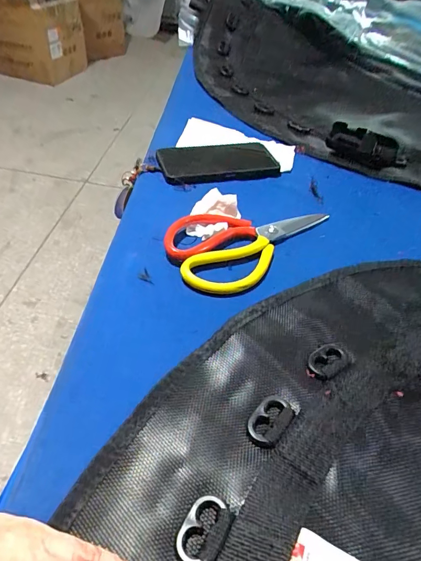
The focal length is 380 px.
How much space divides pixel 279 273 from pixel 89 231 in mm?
1290

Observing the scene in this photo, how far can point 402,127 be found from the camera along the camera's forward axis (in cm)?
76.2

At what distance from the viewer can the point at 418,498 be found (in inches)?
10.33

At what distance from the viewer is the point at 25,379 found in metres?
1.058

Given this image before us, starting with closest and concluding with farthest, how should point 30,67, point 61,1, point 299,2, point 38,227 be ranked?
point 299,2 → point 38,227 → point 61,1 → point 30,67

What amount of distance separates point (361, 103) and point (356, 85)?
45mm

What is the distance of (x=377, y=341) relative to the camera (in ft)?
1.134

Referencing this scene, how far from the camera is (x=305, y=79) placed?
0.852m

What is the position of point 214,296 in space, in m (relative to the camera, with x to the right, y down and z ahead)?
(0.004, 0.016, 0.366)

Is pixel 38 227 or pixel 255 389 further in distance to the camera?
pixel 38 227

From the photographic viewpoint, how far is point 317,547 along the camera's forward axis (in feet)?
0.732

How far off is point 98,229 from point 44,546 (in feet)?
4.818

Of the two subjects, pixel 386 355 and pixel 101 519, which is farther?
pixel 386 355

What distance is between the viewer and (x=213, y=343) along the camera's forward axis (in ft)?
1.078

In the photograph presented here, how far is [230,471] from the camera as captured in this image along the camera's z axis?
254 mm

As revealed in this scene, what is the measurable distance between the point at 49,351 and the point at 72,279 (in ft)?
1.011

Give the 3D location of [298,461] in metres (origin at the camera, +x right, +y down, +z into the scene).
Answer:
(0.061, 0.125, 0.263)

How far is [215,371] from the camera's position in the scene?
30.7 cm

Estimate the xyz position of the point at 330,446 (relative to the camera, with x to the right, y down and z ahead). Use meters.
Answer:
(0.086, 0.120, 0.275)

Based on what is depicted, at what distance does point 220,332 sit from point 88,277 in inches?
43.64

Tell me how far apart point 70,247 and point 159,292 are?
1216mm

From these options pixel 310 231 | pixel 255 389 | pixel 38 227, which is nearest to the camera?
pixel 255 389

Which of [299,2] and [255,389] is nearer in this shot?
[255,389]
